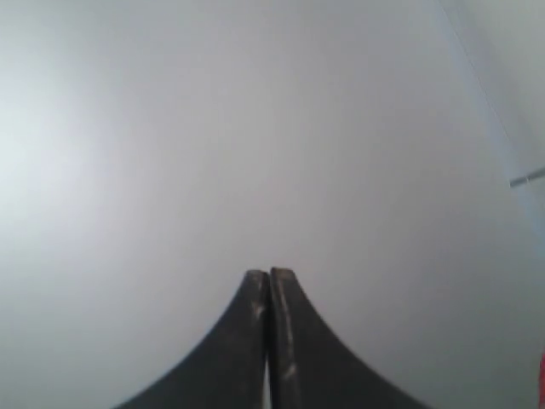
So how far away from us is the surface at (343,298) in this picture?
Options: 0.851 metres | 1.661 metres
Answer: 0.851 metres
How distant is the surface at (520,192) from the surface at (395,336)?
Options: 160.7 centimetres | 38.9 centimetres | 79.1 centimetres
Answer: 38.9 centimetres
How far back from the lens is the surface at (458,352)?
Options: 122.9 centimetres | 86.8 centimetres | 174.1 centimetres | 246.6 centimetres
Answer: 86.8 centimetres
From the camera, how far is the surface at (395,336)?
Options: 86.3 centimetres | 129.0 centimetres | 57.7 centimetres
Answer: 86.3 centimetres
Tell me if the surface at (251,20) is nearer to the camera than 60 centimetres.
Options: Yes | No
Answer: No
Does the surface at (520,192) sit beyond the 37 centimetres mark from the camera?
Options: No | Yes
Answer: Yes
